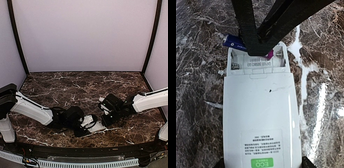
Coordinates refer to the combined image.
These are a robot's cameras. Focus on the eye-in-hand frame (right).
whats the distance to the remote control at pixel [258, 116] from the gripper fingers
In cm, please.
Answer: Around 3.9 cm
